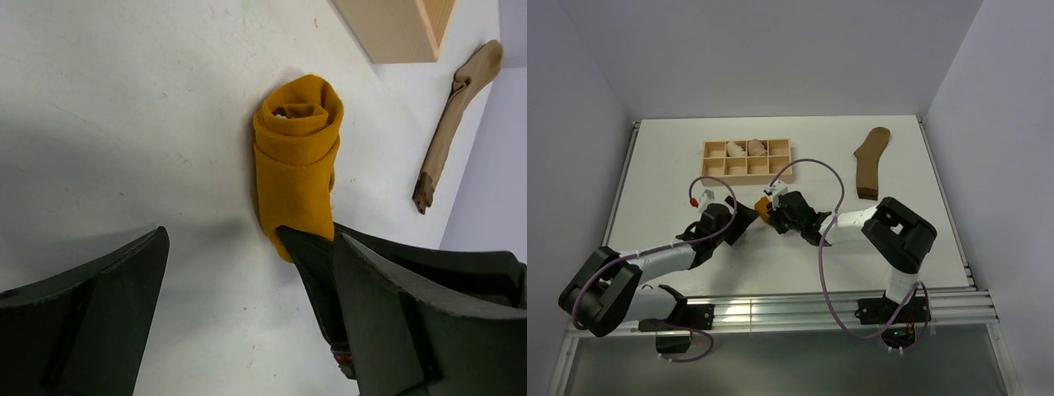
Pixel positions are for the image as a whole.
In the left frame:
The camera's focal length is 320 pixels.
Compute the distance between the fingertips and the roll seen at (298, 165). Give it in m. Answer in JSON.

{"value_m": 0.051}

